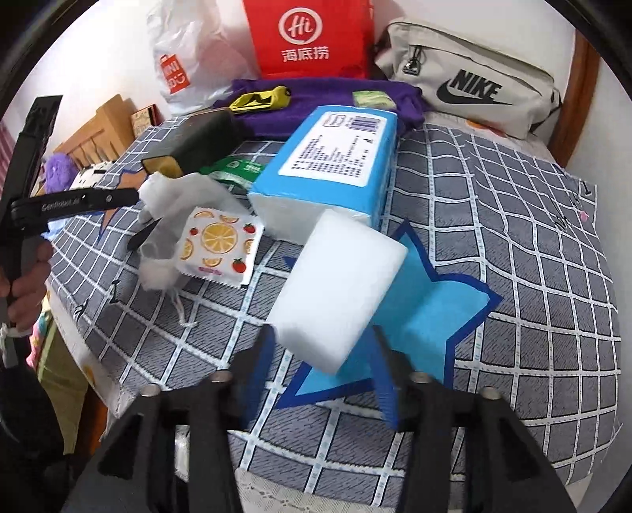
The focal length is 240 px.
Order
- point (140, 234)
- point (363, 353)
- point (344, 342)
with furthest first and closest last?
point (140, 234) → point (363, 353) → point (344, 342)

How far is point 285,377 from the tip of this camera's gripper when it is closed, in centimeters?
4.5

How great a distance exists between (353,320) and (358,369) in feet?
0.138

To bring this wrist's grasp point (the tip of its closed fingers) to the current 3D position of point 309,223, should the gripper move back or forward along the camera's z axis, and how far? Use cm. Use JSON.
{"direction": "forward", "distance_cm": 3.8}

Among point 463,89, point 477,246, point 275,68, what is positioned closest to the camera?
point 477,246

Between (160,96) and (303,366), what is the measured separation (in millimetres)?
982

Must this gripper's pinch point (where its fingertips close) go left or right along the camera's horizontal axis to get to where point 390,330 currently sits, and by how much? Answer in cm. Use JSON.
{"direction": "right", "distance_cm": 4.4}

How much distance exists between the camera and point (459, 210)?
19.6 centimetres

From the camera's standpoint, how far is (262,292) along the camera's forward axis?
0.577ft

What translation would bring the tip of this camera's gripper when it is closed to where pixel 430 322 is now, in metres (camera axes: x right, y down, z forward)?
(0.072, -0.001, 0.019)

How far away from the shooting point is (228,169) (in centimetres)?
26.2

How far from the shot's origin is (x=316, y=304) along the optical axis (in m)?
0.123

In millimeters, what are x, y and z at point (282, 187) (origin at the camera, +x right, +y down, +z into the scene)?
(-26, -55, 157)

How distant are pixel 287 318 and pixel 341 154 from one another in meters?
0.124

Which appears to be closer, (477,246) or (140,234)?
(477,246)

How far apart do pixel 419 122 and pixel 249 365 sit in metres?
0.317

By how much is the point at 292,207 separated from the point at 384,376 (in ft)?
0.392

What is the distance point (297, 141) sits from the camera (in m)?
0.185

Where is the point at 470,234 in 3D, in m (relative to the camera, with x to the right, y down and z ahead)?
(0.126, -0.029, 0.177)

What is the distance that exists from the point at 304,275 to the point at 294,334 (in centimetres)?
3.2

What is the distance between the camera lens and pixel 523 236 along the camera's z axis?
178mm

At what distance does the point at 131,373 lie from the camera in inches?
5.75

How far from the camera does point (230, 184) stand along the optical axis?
25.0 cm

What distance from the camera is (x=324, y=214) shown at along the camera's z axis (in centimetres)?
13.6

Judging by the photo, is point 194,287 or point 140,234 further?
point 140,234

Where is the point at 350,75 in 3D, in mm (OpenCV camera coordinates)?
(55, -364, 348)

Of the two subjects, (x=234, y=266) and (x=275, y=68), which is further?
(x=275, y=68)
